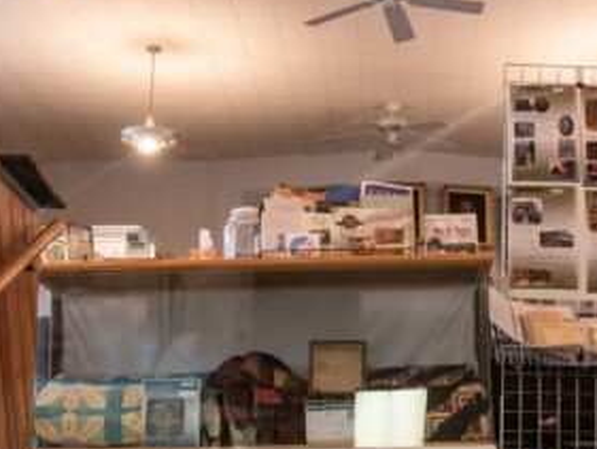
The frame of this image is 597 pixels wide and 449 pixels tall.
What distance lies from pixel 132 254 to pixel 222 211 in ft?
18.2

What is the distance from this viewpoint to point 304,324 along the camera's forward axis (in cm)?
486

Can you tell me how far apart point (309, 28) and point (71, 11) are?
1.57 m

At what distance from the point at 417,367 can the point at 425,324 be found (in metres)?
0.17

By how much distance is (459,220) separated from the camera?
5.09m

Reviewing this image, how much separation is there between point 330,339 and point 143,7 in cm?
388

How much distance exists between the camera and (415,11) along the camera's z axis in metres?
8.10

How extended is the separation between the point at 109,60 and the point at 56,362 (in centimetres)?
457

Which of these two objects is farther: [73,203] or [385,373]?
[73,203]

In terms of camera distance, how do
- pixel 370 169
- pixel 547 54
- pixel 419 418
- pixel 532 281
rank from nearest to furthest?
pixel 419 418, pixel 532 281, pixel 547 54, pixel 370 169

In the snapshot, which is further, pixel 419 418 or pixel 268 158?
pixel 268 158

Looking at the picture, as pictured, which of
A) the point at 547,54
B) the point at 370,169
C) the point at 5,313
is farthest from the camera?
the point at 370,169

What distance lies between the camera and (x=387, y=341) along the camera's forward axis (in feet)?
15.8

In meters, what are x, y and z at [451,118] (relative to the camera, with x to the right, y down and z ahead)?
(1.29, -0.90, 10.38)

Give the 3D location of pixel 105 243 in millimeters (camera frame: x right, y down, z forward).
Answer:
(-986, 98, 6405)

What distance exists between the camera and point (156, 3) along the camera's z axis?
7.99 metres

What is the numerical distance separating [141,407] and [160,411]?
3.0 inches

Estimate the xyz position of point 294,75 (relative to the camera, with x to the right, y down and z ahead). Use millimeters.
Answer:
(-30, -1128, 9393)

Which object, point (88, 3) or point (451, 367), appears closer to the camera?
point (451, 367)

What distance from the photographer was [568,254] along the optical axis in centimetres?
730

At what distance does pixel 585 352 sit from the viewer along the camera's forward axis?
525cm

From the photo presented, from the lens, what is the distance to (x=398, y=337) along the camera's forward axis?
4808mm

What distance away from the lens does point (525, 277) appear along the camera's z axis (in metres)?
7.24
